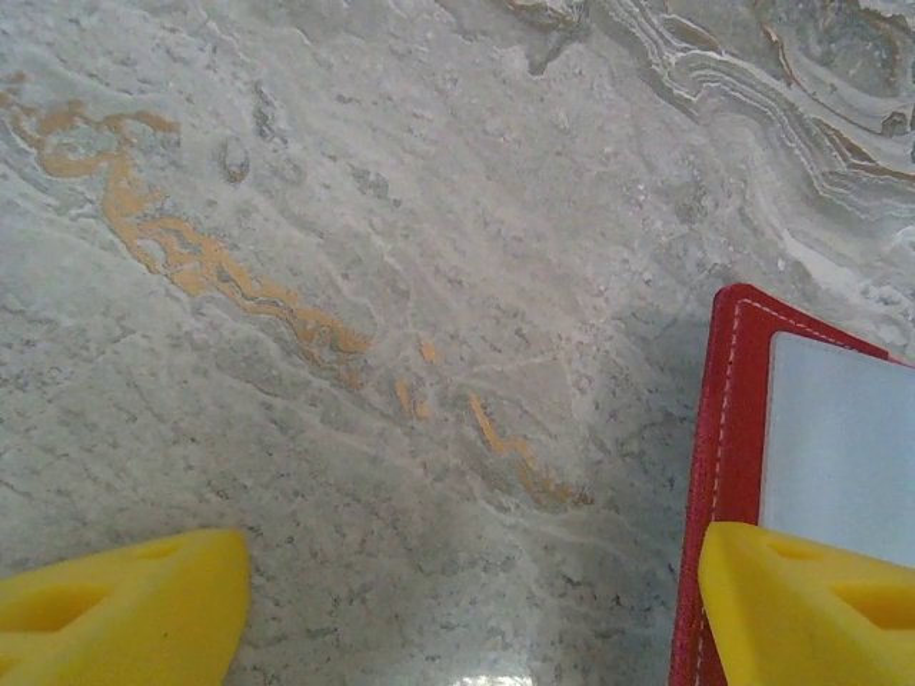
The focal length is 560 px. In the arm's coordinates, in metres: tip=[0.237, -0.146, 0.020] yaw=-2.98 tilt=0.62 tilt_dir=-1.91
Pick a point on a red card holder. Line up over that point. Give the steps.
Red card holder: at (725, 478)
Spot straight below the gripper: (450, 537)
Error right in the image: about 0.045 m
Error up in the image: about 0.012 m
Image right, in the arm's axes = (cos(yaw), sin(yaw)) = (cos(-2.98), sin(-2.98)) = (-0.987, -0.161)
Image up, in the arm's axes = (-sin(yaw), cos(yaw)) = (0.161, -0.987)
Move = error right * image right + error up * image up = 0.045 * (-0.987, -0.161) + 0.012 * (0.161, -0.987) = (-0.042, -0.019) m
Target = tip + move = (0.237, -0.146) + (-0.042, -0.019) = (0.195, -0.165) m
Length of the move = sqrt((-0.042)^2 + (-0.019)^2) = 0.046 m
Lined up already (within 0.02 m)? 0.046 >= 0.02, so no
